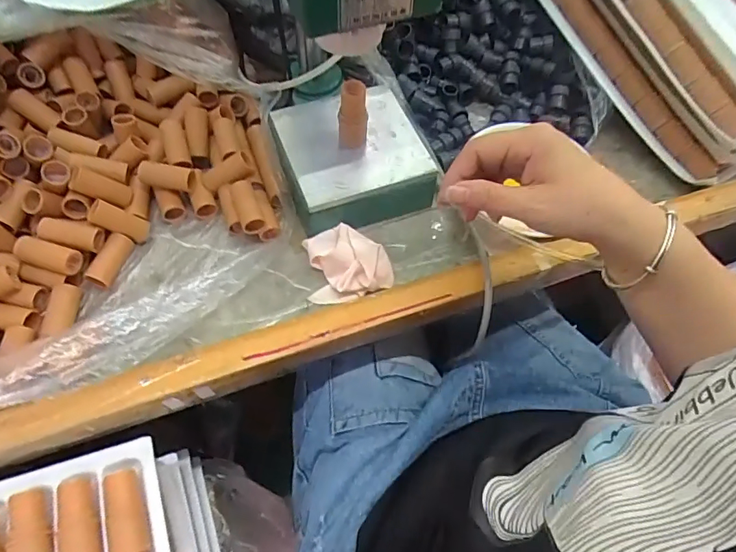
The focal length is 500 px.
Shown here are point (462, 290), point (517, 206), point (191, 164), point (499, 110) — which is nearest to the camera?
point (517, 206)

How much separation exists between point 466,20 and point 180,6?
0.29 meters

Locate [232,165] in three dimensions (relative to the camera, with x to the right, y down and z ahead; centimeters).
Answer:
(-12.4, -10.1, 45.4)

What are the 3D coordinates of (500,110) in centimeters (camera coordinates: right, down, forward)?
(14.2, -17.7, 53.0)

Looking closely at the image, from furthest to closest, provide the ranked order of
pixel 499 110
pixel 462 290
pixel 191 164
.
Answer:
pixel 499 110 → pixel 191 164 → pixel 462 290

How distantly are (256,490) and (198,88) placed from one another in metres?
0.48

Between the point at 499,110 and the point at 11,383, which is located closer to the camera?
the point at 11,383

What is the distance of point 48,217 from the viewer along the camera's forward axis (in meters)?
0.41

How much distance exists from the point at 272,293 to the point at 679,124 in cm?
42.7

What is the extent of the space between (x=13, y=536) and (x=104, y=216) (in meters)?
0.24

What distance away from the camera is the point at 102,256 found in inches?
16.27

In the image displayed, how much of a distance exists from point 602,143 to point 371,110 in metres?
0.25

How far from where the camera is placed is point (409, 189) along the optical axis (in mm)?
448

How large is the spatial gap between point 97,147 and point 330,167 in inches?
8.39

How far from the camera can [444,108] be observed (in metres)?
0.52

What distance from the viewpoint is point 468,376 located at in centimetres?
46.2

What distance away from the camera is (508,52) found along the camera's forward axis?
0.54m

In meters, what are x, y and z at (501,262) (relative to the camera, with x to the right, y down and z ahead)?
(0.116, -0.012, 0.430)

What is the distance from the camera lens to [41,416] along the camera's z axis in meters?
0.35

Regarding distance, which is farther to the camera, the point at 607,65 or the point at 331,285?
the point at 607,65

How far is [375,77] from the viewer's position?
0.50 metres

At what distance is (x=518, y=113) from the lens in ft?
1.75
